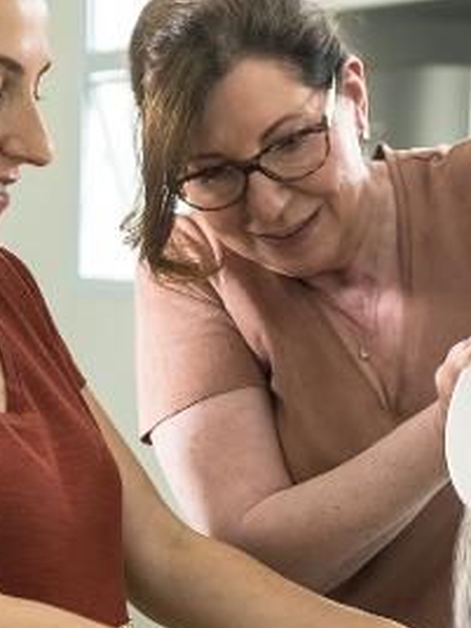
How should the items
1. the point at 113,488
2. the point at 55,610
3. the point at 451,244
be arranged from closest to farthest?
1. the point at 55,610
2. the point at 113,488
3. the point at 451,244

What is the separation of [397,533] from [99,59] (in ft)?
14.2

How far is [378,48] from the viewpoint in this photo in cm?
495

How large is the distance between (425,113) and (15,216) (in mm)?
1835

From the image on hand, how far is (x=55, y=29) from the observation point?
20.0ft

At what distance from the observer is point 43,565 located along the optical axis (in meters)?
1.46

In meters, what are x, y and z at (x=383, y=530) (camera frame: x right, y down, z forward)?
(0.13, 0.19, 1.75)

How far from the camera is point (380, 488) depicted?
1.71 meters

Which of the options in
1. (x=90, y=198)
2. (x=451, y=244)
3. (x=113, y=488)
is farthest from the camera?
(x=90, y=198)

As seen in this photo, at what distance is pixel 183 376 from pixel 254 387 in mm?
68

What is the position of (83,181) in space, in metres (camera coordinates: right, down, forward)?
(-0.48, -0.41, 6.09)

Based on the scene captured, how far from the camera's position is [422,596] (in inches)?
72.1

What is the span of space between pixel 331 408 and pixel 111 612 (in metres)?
0.39

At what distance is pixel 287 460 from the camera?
1861 millimetres

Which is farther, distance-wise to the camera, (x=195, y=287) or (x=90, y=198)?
(x=90, y=198)

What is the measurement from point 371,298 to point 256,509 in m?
0.24

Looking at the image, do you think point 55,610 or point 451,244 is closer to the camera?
point 55,610

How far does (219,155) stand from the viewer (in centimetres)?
176

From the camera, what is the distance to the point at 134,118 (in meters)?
1.81

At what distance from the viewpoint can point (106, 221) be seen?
606cm

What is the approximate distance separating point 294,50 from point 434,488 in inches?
16.2

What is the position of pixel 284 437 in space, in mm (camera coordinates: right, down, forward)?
(47, 118, 1868)
